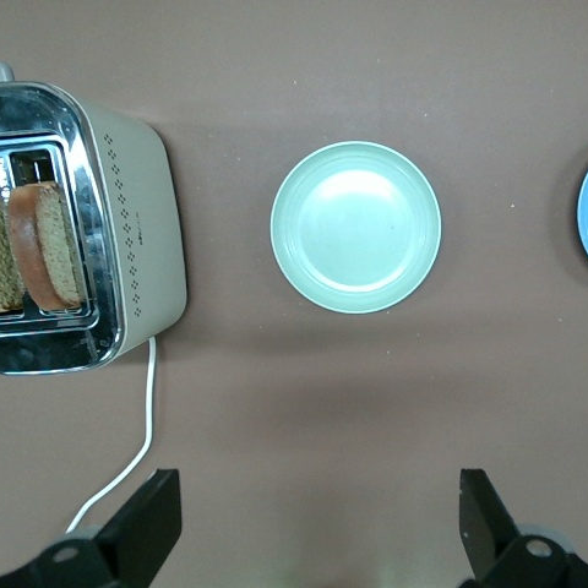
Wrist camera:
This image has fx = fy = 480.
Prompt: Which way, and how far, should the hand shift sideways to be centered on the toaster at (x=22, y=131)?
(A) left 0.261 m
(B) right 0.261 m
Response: (A)

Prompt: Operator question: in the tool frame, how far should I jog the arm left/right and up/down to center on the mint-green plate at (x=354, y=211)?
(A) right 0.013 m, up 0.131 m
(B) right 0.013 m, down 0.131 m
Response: (A)

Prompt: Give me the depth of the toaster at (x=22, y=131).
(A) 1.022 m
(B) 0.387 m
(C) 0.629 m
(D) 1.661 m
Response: (B)

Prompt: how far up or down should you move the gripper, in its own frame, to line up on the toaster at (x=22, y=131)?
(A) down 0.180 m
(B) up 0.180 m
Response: (B)

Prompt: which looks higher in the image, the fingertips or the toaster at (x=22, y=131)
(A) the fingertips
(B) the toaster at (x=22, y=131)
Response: (B)

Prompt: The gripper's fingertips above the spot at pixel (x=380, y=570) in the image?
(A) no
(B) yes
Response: (B)

